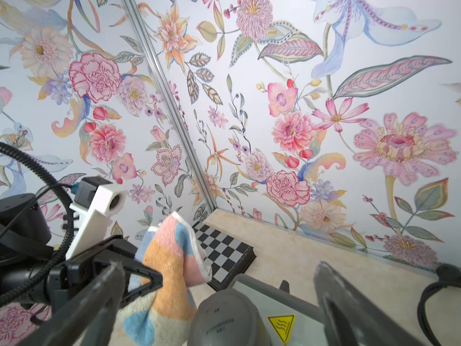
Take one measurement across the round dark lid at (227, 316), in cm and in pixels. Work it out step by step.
Real span ≈ 6.6 cm
Opposite edges: (194, 316), (259, 316)
Span in pixels = 259 - 194 = 65 px
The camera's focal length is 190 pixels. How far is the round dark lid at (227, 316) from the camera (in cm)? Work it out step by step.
Depth = focal length * real span / span in pixels = 190 * 6.6 / 65 = 19.3 cm
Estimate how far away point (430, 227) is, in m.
0.416
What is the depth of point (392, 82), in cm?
35.5
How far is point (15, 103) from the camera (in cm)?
55.5
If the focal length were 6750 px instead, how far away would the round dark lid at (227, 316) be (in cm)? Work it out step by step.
Depth = focal length * real span / span in pixels = 6750 * 6.6 / 65 = 685.4 cm
